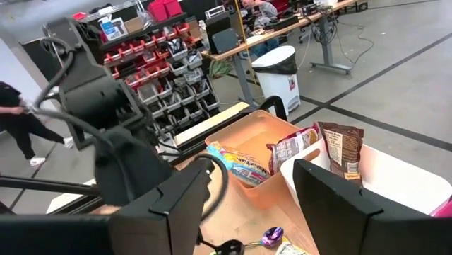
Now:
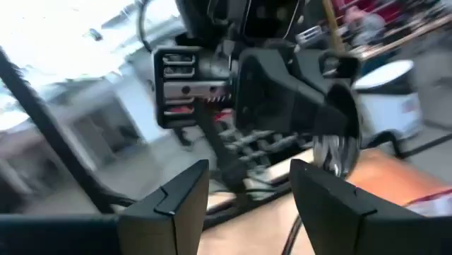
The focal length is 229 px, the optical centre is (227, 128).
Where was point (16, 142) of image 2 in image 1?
out of view
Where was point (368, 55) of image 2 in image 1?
[263, 38]
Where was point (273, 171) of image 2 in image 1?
[178, 138]
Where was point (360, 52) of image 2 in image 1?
[258, 34]
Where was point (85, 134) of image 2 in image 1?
out of view
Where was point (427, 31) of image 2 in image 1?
[304, 23]
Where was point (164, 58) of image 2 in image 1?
moved
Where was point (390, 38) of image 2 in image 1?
[279, 25]
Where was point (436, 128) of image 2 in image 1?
[309, 102]
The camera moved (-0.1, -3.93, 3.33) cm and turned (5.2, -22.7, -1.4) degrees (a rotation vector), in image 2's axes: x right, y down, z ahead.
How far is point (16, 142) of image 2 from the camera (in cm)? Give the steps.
In image 1: out of view, so can't triangulate
Depth by eye ≈ 419.4 cm
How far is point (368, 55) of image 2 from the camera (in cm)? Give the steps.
In image 1: (263, 38)
Lens distortion: small
Without the rotation = (263, 38) rotated by (-5.2, 22.7, 1.4) degrees = (367, 52)
Shift in y = 52 - 55 = -3 px, too small to triangulate
Depth by eye ≈ 199.0 cm
